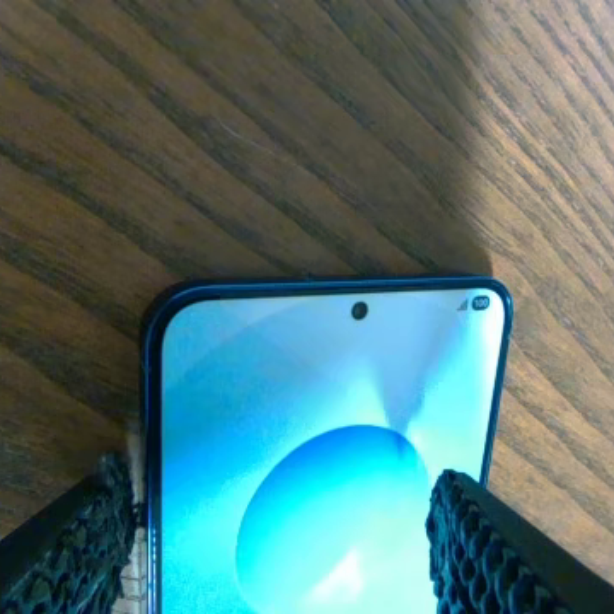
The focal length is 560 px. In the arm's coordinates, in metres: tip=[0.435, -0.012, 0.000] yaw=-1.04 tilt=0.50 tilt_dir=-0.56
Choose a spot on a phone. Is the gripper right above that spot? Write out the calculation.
Phone: at (324, 393)
Spot straight below the gripper: (258, 484)
Gap right in the picture ~ 0.013 m
Gap up in the picture ~ 0.016 m
Picture right, in the arm's axes = (cos(yaw), sin(yaw)) = (cos(-1.04), sin(-1.04)) = (0.506, -0.862)
Picture up, in the arm's axes = (-sin(yaw), cos(yaw)) = (0.862, 0.506)
Move = gap right * picture right + gap up * picture up = 0.013 * (0.506, -0.862) + 0.016 * (0.862, 0.506) = (0.020, -0.003) m
Goal = tip + move = (0.435, -0.012) + (0.020, -0.003) = (0.455, -0.015) m
Distance to move = sqrt(0.020**2 + (-0.003)**2) = 0.02022 m
Lined up (within 0.02 m)? 0.02022 >= 0.02, so no
